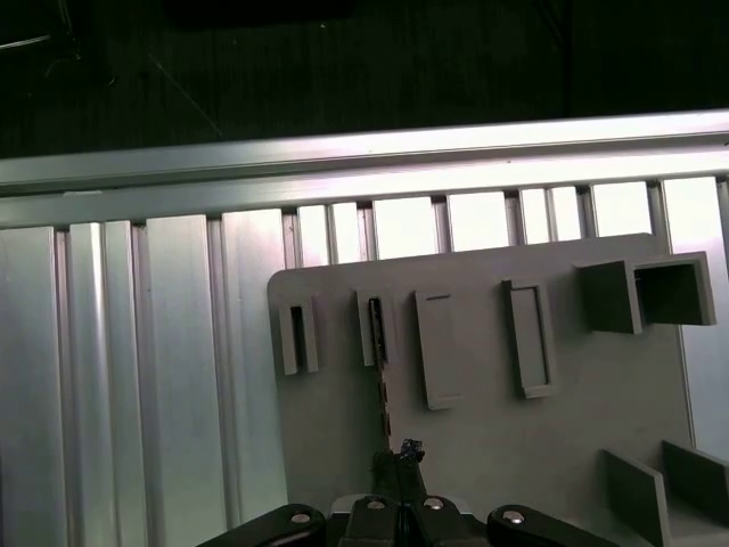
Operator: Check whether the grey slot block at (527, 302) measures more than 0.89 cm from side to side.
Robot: Yep
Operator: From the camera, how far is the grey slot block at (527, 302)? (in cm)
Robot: 22.2
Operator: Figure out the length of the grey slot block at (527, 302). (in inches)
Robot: 2.2
